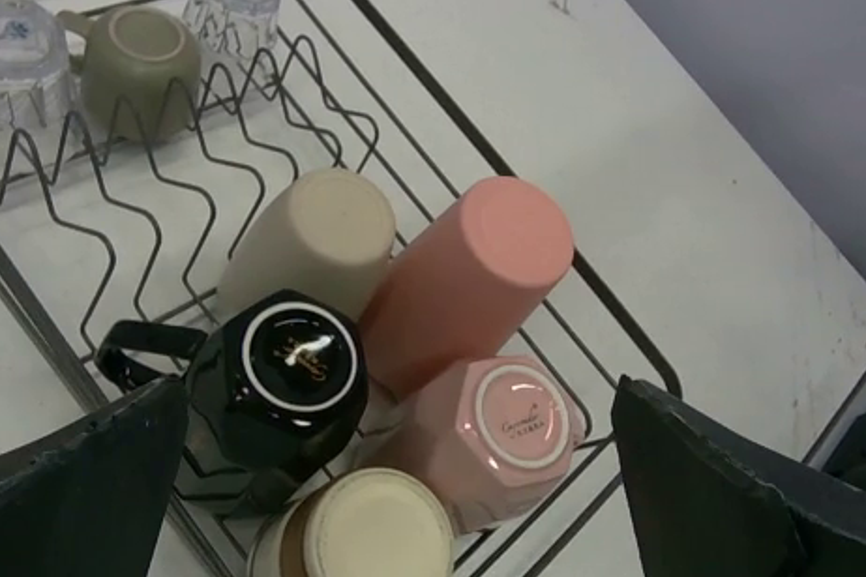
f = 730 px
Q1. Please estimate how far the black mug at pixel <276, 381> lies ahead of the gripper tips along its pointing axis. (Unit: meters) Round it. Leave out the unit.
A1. 0.08

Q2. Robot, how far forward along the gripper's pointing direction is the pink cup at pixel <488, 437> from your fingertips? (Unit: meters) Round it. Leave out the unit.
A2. 0.08

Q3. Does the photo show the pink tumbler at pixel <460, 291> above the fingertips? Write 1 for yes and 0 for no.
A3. 1

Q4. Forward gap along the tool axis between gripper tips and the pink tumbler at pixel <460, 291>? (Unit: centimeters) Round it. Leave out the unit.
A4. 15

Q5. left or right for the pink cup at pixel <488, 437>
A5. right

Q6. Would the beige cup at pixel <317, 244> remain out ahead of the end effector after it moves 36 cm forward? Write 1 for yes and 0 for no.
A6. 0

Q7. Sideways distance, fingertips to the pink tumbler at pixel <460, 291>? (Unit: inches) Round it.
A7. right: 1

